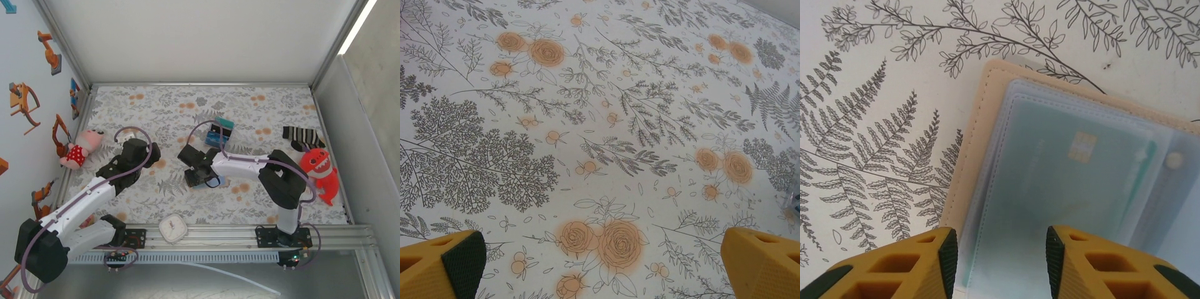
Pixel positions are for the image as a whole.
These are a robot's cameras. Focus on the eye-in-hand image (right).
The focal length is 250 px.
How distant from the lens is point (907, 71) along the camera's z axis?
0.343 feet

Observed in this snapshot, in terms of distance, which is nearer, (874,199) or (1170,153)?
(1170,153)

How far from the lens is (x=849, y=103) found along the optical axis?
0.11m

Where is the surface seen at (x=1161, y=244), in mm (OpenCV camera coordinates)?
(69, 41, 105)

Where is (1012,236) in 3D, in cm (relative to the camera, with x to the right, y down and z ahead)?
(0.5, 4.0, 11.1)

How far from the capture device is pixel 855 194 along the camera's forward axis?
119 millimetres

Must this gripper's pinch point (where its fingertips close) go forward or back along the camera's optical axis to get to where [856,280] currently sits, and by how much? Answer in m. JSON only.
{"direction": "back", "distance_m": 0.036}

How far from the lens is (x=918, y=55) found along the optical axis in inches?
4.05

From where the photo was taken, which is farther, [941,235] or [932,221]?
[932,221]

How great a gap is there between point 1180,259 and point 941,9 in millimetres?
146

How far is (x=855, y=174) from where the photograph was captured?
0.12 m

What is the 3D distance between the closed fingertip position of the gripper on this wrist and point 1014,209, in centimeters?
1.8

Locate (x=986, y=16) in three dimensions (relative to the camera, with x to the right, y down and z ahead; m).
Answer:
(-0.006, -0.053, 0.097)

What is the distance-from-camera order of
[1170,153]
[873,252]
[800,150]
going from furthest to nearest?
[800,150], [1170,153], [873,252]

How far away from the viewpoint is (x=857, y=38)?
104mm

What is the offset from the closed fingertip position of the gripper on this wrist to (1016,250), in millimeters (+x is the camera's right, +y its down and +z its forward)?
(7, 13, 19)

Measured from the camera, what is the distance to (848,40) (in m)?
0.10

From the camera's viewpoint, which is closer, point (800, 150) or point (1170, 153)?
point (1170, 153)

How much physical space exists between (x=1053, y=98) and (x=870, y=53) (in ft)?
0.26

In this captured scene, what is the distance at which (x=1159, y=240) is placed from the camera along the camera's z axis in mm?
105

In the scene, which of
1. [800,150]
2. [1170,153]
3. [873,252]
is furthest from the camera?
[800,150]

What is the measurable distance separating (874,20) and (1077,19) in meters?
0.08

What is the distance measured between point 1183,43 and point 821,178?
0.17 m

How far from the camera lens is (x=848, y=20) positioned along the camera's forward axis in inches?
4.08

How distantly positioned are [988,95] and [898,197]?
0.07 m

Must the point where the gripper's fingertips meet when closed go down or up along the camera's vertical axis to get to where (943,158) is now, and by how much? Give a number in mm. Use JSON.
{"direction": "up", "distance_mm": 30}
